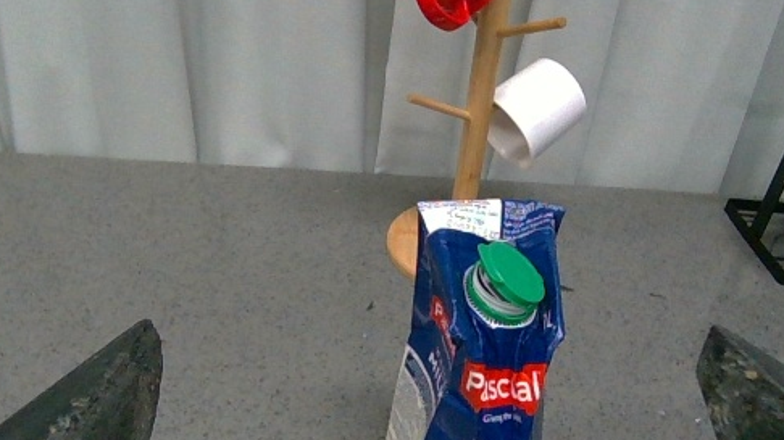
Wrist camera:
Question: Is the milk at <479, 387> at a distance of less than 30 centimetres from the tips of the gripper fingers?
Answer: yes

